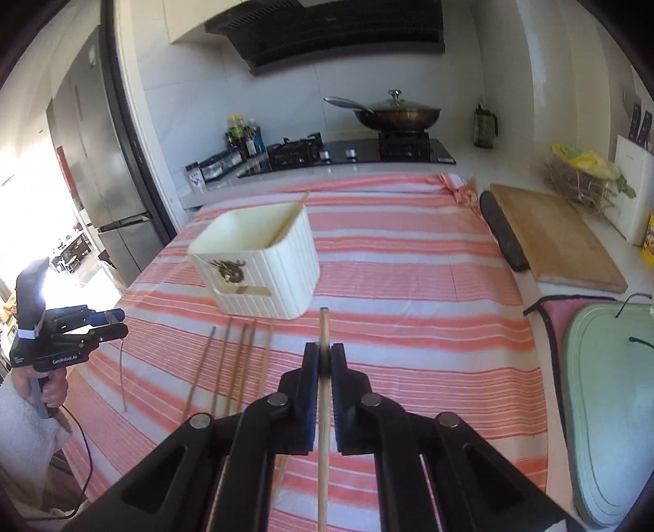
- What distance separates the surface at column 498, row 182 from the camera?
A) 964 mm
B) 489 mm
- B
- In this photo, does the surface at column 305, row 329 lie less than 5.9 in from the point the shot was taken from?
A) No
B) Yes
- A
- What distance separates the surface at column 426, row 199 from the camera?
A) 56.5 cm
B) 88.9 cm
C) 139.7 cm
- A
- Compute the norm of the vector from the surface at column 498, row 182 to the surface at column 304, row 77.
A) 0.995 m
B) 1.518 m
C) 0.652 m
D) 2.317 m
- A
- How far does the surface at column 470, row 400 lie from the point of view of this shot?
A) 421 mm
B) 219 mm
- B
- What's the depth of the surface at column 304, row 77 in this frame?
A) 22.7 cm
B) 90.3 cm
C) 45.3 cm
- B
